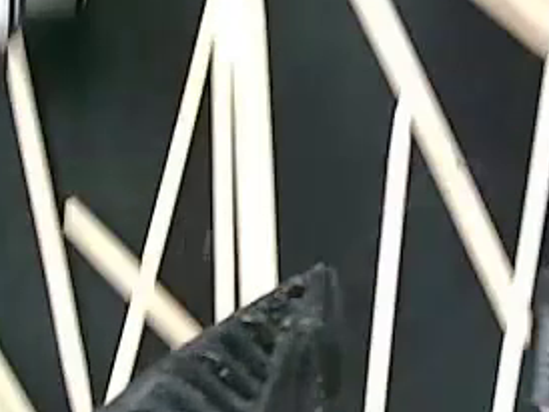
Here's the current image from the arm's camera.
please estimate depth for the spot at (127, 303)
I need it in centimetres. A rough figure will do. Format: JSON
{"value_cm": 31}
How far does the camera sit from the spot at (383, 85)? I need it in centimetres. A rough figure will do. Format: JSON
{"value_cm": 30}
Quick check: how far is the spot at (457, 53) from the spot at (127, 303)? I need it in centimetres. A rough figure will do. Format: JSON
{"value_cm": 14}
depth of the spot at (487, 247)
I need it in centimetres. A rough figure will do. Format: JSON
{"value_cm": 30}
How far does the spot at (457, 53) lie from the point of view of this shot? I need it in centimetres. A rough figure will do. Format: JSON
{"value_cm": 30}
